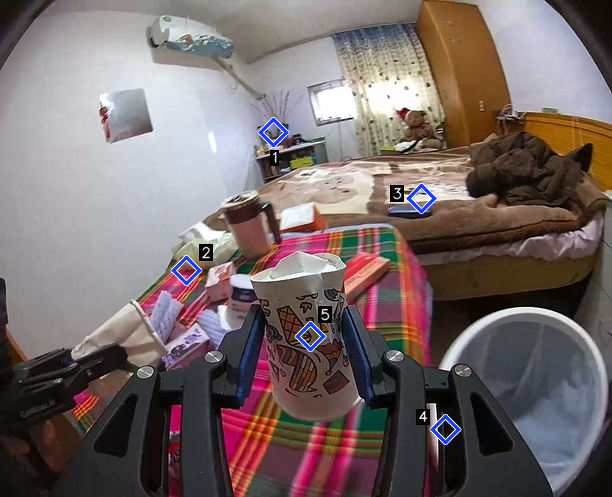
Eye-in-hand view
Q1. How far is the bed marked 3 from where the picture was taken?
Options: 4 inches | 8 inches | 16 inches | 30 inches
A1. 30 inches

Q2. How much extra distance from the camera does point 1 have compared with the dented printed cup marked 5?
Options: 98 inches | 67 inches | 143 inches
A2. 98 inches

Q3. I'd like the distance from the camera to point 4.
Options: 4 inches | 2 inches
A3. 2 inches

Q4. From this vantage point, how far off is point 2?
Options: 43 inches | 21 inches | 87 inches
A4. 21 inches

